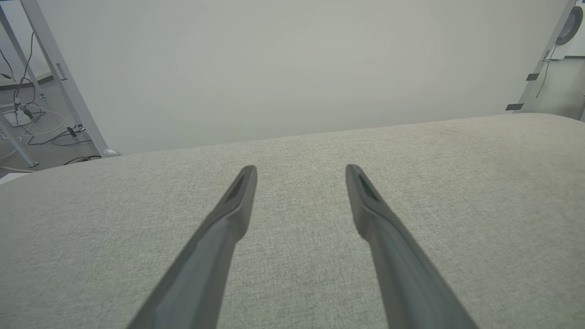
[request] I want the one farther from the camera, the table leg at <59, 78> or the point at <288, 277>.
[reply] That's the table leg at <59, 78>.
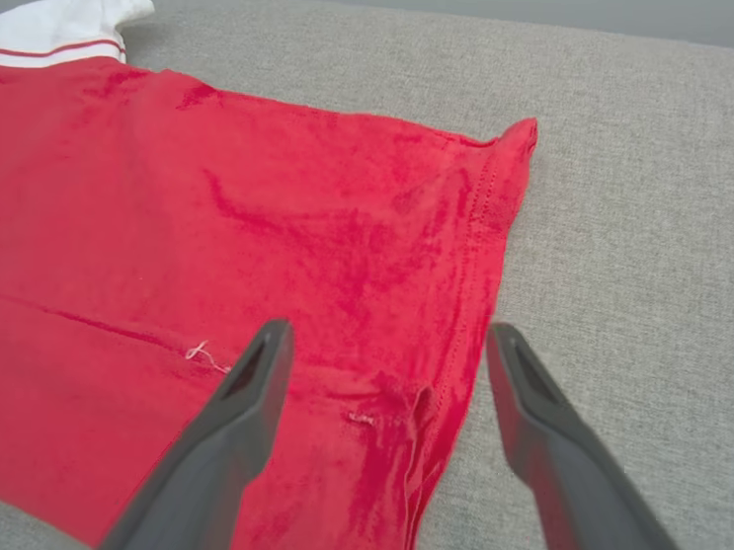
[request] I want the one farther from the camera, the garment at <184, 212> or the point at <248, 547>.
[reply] That's the garment at <184, 212>.
